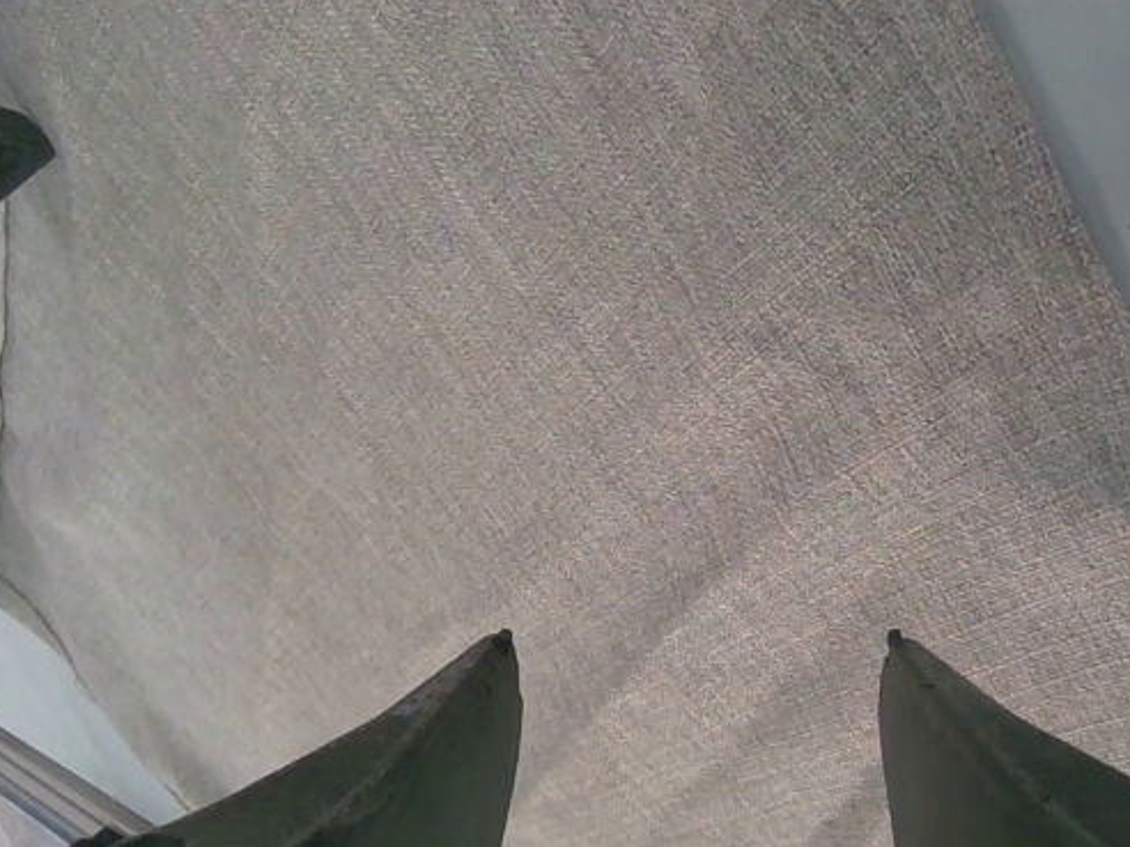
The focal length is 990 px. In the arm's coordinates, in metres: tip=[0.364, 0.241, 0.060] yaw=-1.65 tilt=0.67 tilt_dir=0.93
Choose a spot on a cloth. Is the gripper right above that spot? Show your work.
Cloth: at (568, 322)
Going straight down, the gripper lands at: (839, 524)
Gap right in the picture: about -0.061 m
Gap up in the picture: about 0.026 m
Picture right, in the arm's axes = (cos(yaw), sin(yaw)) = (cos(-1.65), sin(-1.65)) = (-0.079, -0.997)
Picture up, in the arm's axes = (-sin(yaw), cos(yaw)) = (0.997, -0.079)
Move = gap right * picture right + gap up * picture up = -0.061 * (-0.079, -0.997) + 0.026 * (0.997, -0.079) = (0.031, 0.059) m
Target = tip + move = (0.364, 0.241) + (0.031, 0.059) = (0.395, 0.300) m
Length of the move = sqrt(0.031^2 + 0.059^2) = 0.067 m
Lined up (within 0.02 m)? 0.067 >= 0.02, so no
